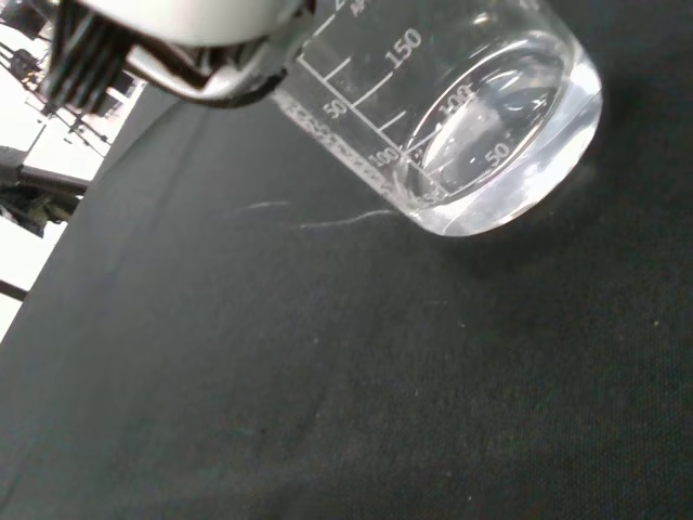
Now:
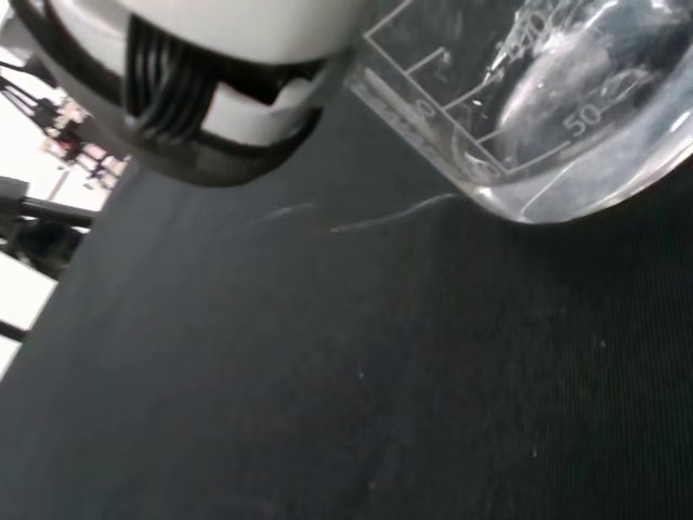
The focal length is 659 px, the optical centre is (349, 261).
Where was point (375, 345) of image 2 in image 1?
[327, 319]
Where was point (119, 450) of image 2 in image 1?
[126, 393]
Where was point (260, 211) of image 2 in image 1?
[244, 202]
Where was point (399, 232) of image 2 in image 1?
[349, 234]
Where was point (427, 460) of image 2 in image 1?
[354, 398]
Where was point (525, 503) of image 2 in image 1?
[408, 422]
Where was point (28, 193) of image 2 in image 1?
[24, 161]
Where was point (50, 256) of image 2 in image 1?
[32, 210]
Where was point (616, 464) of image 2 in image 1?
[458, 398]
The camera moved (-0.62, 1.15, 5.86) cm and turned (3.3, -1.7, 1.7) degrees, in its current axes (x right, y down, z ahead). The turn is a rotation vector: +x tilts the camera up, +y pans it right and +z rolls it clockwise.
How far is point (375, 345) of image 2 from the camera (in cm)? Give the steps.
Same point in image 1: (327, 319)
Lens distortion: small
Without the rotation = (327, 319) rotated by (-3.3, 1.7, -1.7) degrees = (349, 358)
Shift in x = 349 − 375 = -26 px
Pixels from centre = 349 − 349 = 0 px
Depth = (focal length × move right − pixels from centre × move ahead) / shift = (659 × (-0.62) − 0 × 5.86) / (-26) = (-408.58 − 0) / (-26) = -408.58 / (-26) = 15.7 cm
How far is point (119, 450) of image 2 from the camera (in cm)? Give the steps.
Same point in image 1: (126, 393)
Lens distortion: small
Without the rotation = (126, 393) rotated by (-3.3, 1.7, -1.7) degrees = (149, 438)
Shift in x = 149 − 119 = 30 px
Pixels from centre = 149 − 349 = -200 px
Depth = (focal length × move right − pixels from centre × move ahead) / shift = (659 × (-0.62) − (-200) × 5.86) / 30 = (-408.58 − (-1172)) / 30 = 763.42 / 30 = 25.4 cm
